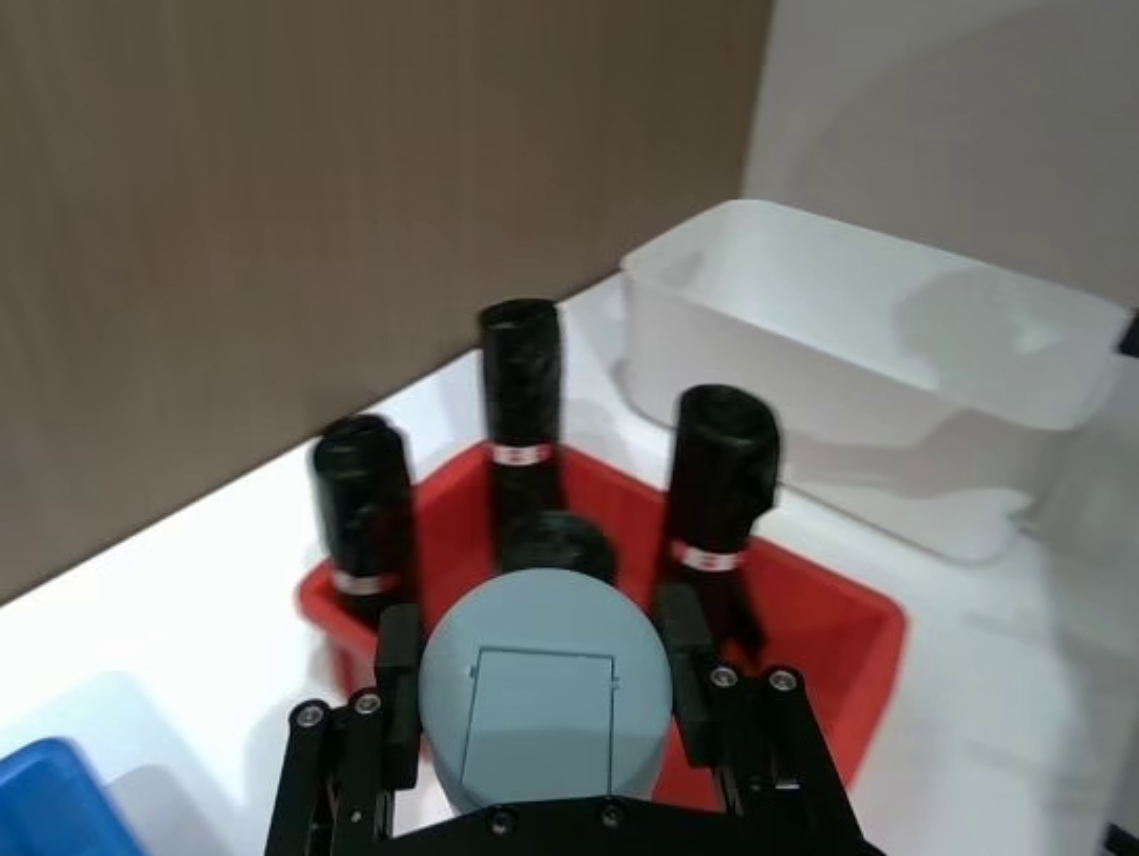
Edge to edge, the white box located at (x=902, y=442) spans 27 centimetres.
